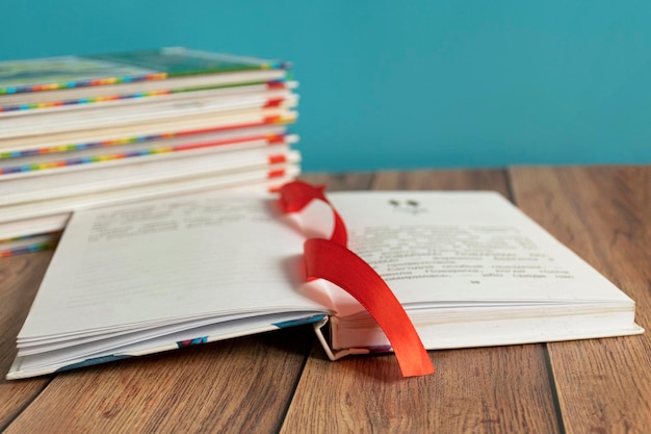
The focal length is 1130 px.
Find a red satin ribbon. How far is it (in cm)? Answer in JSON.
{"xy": [357, 281], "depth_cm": 49.2}
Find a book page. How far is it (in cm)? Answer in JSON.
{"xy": [171, 265], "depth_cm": 53.7}
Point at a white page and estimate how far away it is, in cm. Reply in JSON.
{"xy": [463, 250], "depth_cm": 55.1}
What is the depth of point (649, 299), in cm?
54.5
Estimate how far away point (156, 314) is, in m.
0.488
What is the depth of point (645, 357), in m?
0.487
